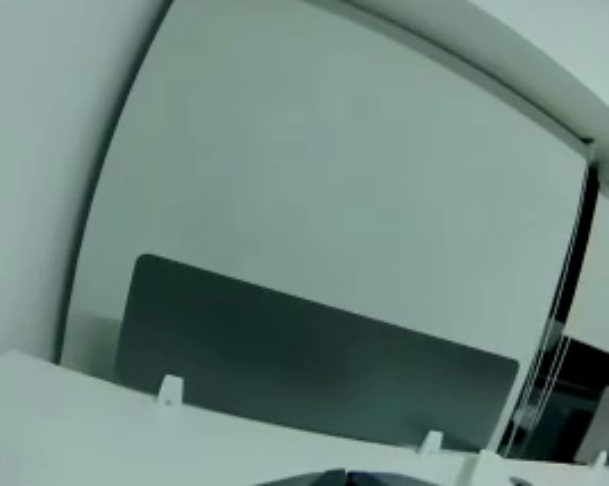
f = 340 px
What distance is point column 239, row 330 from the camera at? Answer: about 22.7 inches
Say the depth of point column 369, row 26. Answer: about 31.9 inches
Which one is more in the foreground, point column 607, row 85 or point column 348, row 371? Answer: point column 348, row 371
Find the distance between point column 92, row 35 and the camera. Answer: about 23.7 inches
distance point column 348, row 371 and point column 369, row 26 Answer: about 32.1 inches
